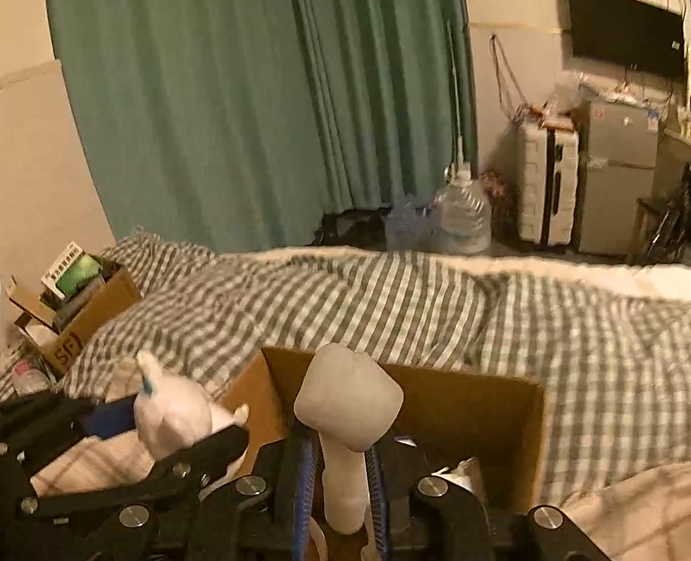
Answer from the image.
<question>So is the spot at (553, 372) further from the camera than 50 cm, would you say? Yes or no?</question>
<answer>No</answer>
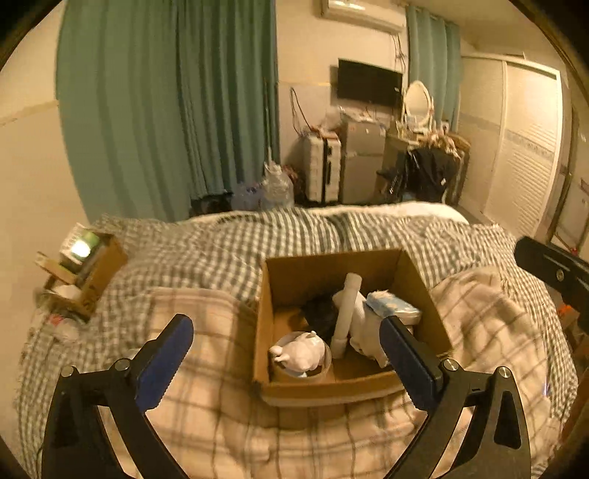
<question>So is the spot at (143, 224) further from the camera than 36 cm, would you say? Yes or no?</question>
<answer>Yes</answer>
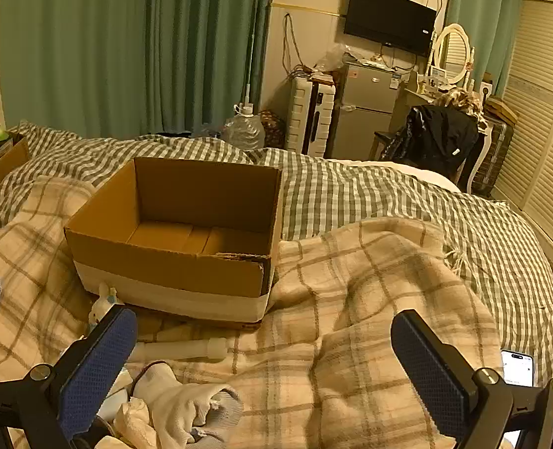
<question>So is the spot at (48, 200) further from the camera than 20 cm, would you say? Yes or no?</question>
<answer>Yes</answer>
